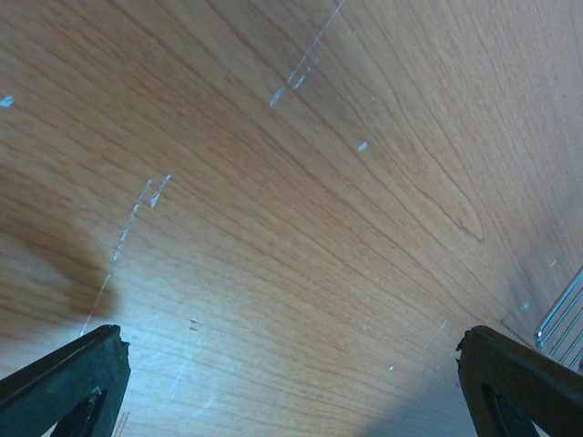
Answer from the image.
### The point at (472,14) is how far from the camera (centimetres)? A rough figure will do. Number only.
14

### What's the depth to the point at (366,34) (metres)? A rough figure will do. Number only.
0.12

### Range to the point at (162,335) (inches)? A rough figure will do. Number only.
5

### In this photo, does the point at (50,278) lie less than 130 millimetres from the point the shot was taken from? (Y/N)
Y

